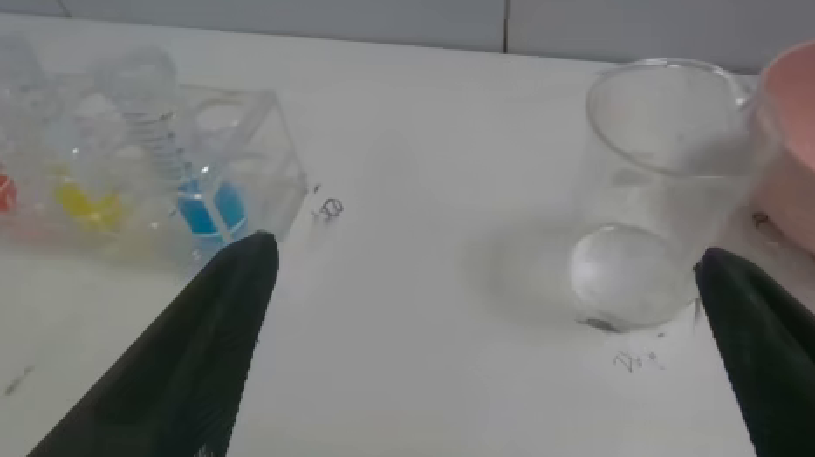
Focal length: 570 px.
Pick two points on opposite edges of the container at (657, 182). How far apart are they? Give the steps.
Actual size ≈ 12.7 cm
Edges: (653, 326), (683, 60)
Size in pixels = √((683 - 653)² + (326 - 60)²) = 268 px
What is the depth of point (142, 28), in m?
0.48
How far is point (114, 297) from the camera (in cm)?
30.9
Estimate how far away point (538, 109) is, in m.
0.41
